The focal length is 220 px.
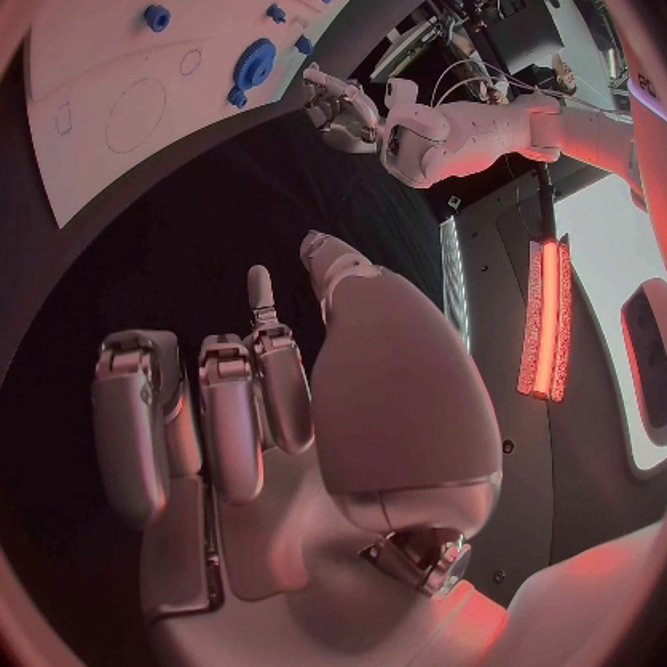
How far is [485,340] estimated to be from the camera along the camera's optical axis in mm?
1568

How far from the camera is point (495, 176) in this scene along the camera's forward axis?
191.7cm

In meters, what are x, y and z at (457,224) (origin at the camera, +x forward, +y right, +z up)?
(2.372, 1.600, 1.088)

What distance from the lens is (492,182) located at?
1982 mm

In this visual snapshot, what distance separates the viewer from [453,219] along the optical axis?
8.058 ft

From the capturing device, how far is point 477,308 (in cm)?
174.6

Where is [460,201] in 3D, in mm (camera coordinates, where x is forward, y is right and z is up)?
(2340, 1681, 1339)

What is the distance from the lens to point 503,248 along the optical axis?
1.720 metres

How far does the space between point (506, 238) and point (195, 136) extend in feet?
8.322

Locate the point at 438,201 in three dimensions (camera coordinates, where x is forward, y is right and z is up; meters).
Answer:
(2.464, 1.406, 1.367)

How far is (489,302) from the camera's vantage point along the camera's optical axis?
1673 mm

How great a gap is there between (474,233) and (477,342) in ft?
3.772

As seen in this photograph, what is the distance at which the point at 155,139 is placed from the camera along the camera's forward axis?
0.142 metres

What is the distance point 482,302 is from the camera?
1.724 meters
